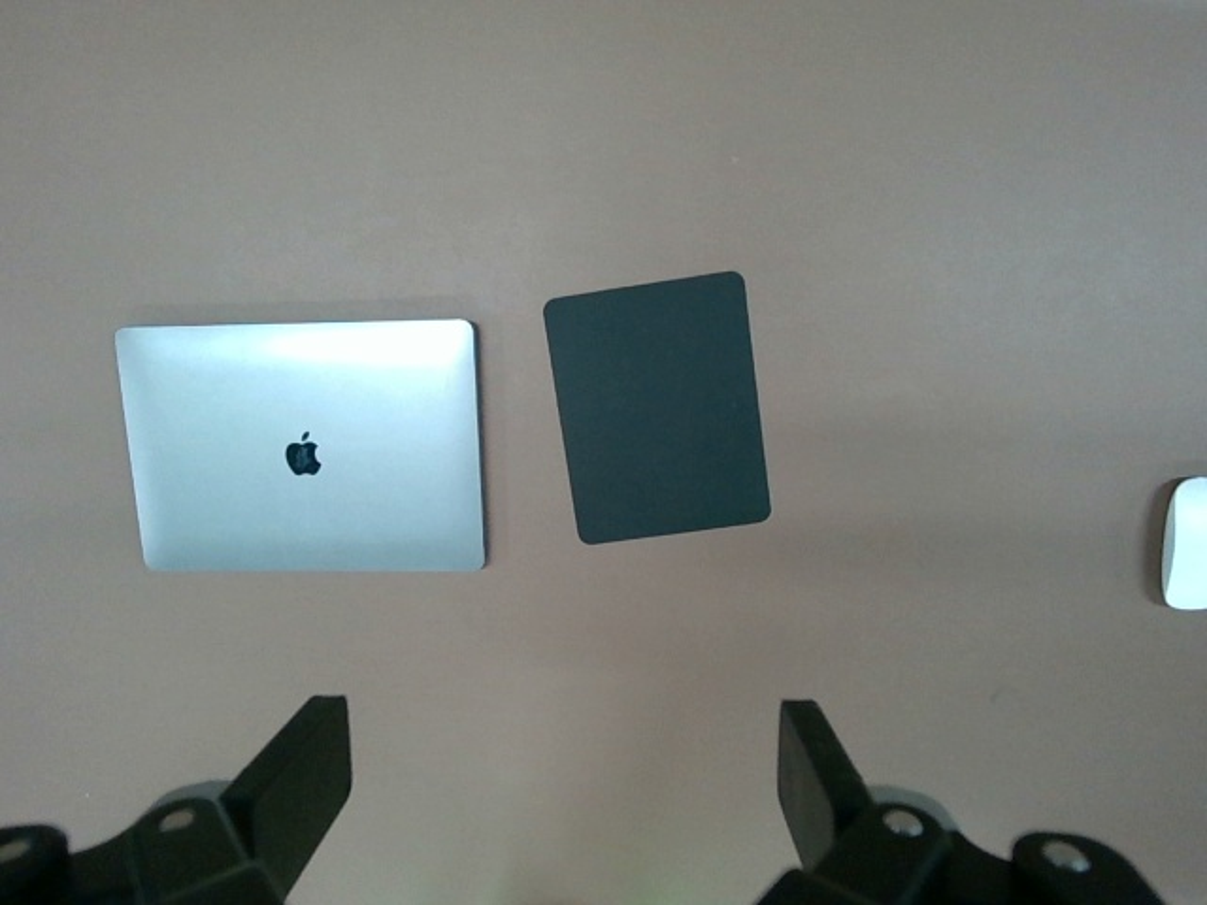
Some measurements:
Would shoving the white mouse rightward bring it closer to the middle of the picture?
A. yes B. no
B
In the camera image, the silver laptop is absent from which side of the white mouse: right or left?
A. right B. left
A
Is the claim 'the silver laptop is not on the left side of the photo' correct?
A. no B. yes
A
